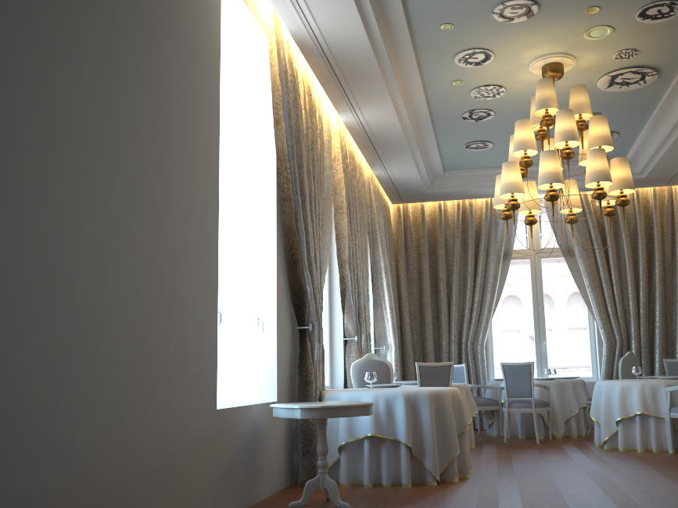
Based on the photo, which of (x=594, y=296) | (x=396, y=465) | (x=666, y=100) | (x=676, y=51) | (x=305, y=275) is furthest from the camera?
(x=594, y=296)

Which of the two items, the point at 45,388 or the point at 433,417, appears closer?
the point at 45,388

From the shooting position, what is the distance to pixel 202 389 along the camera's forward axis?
14.9 ft

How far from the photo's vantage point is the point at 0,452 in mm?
2692

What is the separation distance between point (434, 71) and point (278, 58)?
2.07m

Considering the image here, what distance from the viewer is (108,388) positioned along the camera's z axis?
11.3 ft

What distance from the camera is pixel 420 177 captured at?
1107 centimetres

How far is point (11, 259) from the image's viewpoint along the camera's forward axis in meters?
2.82

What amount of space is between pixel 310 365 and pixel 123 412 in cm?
306

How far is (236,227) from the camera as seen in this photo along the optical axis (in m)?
6.44

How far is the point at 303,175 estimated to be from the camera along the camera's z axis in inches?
263

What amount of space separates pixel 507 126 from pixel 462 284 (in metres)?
3.65

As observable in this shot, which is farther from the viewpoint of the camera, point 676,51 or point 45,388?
point 676,51

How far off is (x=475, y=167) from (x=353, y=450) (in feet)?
21.2

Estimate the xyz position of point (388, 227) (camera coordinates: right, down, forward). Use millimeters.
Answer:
(849, -449, 11899)

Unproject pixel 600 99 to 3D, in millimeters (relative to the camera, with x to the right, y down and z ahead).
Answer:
(3286, -1937, 8624)

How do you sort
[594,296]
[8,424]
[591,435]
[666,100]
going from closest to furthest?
1. [8,424]
2. [666,100]
3. [591,435]
4. [594,296]

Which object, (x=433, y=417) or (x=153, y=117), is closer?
(x=153, y=117)

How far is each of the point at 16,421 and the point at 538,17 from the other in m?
5.78

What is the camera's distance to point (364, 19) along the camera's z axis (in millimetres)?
6191

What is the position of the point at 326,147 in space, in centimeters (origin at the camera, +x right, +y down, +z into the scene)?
(-14, -125, 817)

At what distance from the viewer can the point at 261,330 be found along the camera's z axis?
6.23 metres

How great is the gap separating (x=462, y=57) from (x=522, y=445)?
5.11m
